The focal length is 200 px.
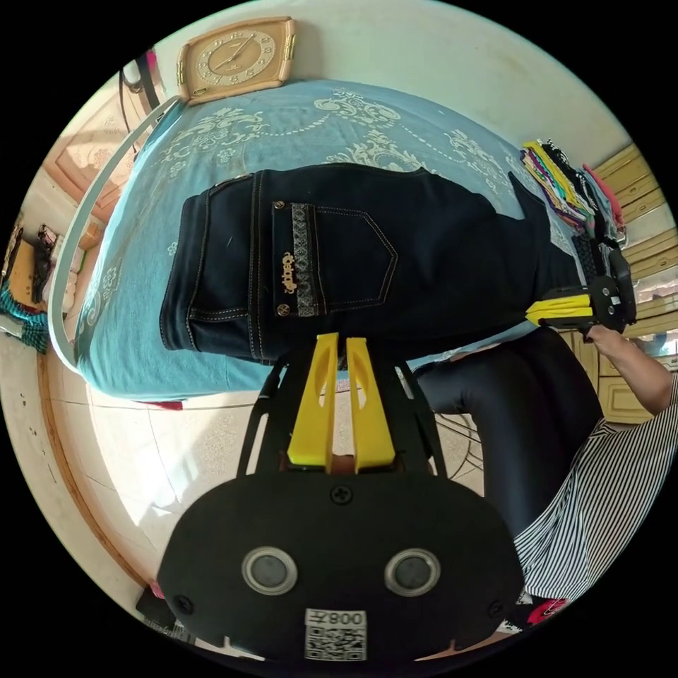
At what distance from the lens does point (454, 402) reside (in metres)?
0.565

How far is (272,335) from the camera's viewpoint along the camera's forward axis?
27.3 cm

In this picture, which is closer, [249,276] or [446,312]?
[249,276]

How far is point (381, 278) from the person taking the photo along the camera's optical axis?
338 mm

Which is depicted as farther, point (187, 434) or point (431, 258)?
point (187, 434)

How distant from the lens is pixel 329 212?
0.320m

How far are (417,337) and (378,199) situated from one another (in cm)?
29.3

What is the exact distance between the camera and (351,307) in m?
0.316

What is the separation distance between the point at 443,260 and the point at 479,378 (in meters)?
0.336

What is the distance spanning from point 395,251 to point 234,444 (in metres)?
1.254

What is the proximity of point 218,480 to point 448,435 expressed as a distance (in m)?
1.535

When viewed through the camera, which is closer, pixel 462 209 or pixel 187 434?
pixel 462 209

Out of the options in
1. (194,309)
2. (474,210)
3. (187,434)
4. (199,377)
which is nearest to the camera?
(194,309)

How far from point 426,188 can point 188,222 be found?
51.3 centimetres

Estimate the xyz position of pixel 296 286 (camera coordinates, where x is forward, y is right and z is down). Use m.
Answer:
(0.294, -0.071, -0.089)

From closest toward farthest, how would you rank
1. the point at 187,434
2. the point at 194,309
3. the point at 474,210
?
the point at 194,309 < the point at 474,210 < the point at 187,434

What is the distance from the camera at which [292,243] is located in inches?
11.70

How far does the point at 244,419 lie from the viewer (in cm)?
101.3

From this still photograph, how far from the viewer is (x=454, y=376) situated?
1.866ft

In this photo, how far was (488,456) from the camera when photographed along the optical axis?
396 millimetres

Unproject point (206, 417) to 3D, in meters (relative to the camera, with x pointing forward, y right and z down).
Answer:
(0.968, -0.813, 0.438)

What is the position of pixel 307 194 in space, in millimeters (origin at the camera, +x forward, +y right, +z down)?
(304, -66, -276)

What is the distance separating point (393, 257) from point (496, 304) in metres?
0.294
